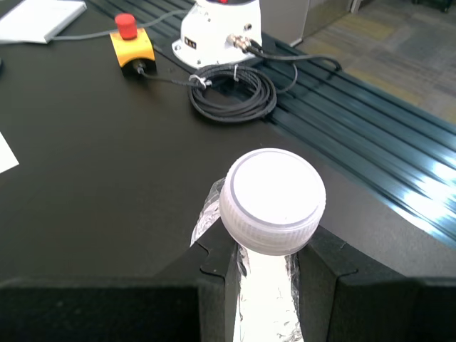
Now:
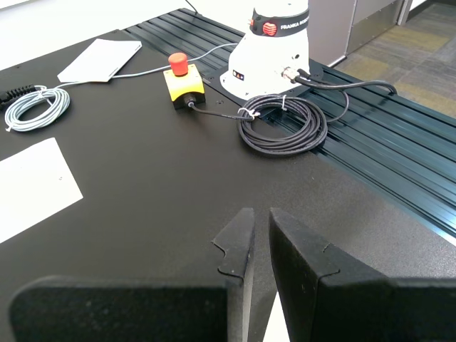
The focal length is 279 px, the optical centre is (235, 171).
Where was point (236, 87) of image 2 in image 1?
[188, 55]
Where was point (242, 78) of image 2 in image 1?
[194, 47]
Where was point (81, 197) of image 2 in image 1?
[17, 163]
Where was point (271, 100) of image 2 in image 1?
[223, 70]
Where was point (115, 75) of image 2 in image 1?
[56, 37]
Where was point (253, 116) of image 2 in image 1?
[204, 84]
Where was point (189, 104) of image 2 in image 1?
[139, 70]
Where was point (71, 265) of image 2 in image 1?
[5, 232]
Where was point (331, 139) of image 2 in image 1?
[281, 109]
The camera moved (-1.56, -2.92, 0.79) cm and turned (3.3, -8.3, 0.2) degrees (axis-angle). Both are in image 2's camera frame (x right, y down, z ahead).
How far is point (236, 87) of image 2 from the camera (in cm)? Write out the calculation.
Same point in image 1: (188, 55)
Lens distortion: small
Without the rotation = (188, 55) rotated by (-3.3, 8.3, -0.2) degrees = (229, 75)
Parallax in y = 75 - 87 = -12 px
Pixels from centre = 75 - 171 = -96 px
Depth = (focal length * move down - pixels from centre * move ahead) / parallax = (279 * (-2.92) - (-96) * 0.79) / (-12) = (-814.68 - (-75.84)) / (-12) = -738.84 / (-12) = 61.6 cm
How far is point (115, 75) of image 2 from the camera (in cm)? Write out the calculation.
Same point in image 1: (56, 37)
Lens distortion: small
Without the rotation = (56, 37) rotated by (-3.3, 8.3, -0.2) degrees = (112, 66)
Parallax in y = 66 - 75 = -9 px, too small to triangulate
Depth ~ 74.0 cm
